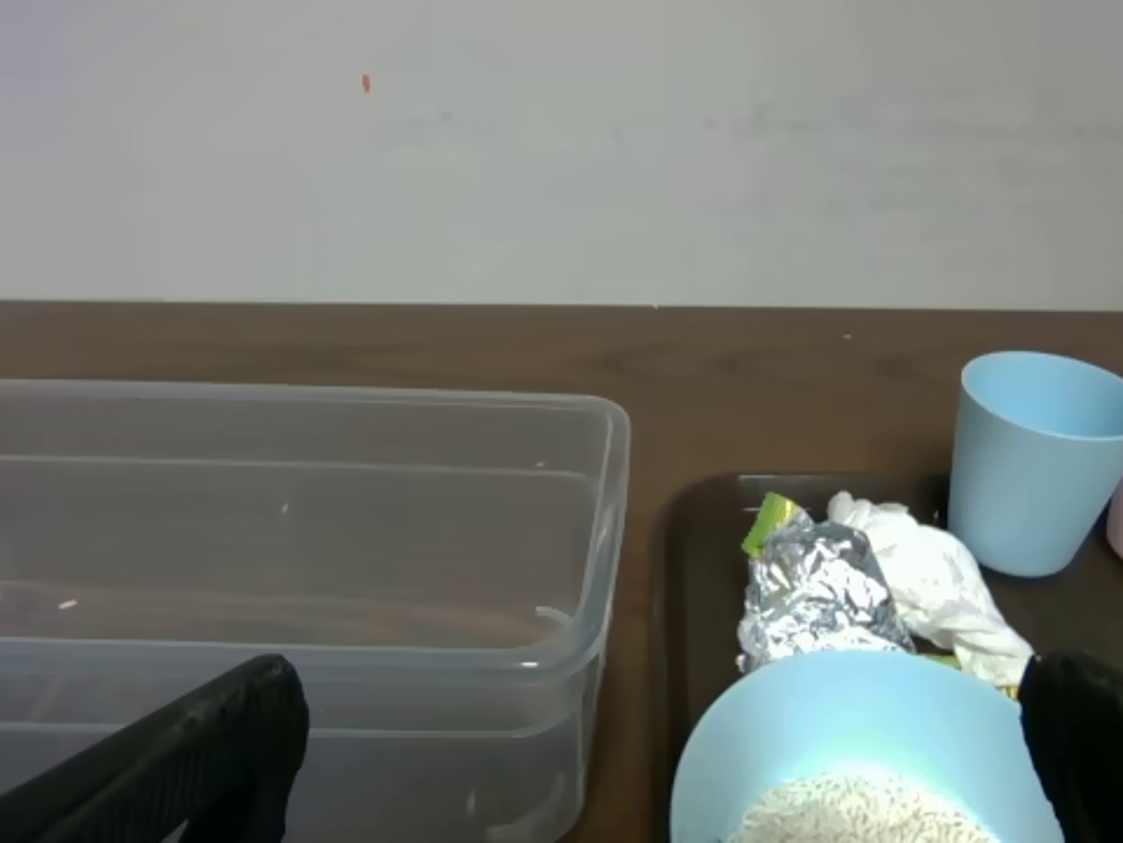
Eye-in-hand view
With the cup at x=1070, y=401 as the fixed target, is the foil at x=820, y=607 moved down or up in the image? up
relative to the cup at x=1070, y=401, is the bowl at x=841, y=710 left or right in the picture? left
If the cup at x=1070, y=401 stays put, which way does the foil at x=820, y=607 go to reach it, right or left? right
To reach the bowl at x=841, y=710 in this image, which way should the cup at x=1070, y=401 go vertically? down
